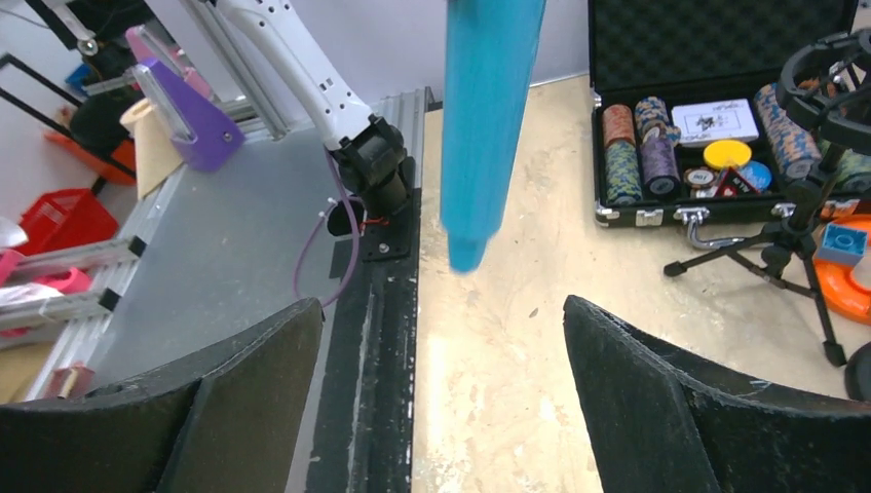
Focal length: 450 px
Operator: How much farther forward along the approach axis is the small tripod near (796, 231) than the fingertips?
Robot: 0.191 m.
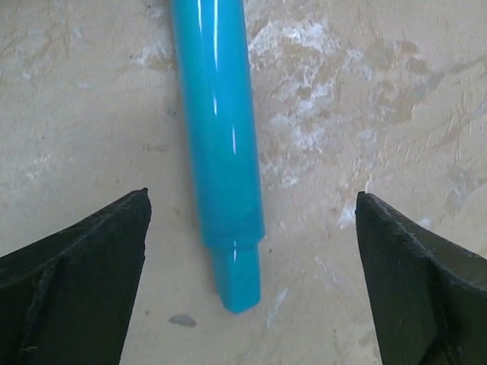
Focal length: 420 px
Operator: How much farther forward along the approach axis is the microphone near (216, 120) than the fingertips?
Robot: 0.050 m.
